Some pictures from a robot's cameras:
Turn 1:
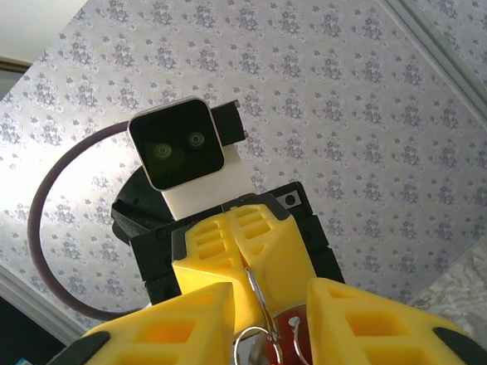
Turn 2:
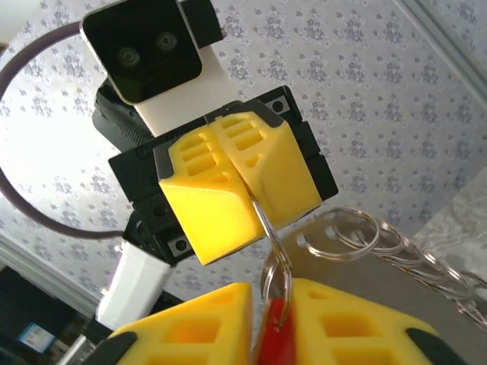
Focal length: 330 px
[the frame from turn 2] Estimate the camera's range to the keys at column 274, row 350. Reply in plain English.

Looks like 7.5 cm.

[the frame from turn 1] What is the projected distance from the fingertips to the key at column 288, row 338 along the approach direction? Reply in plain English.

Looks like 1.4 cm.

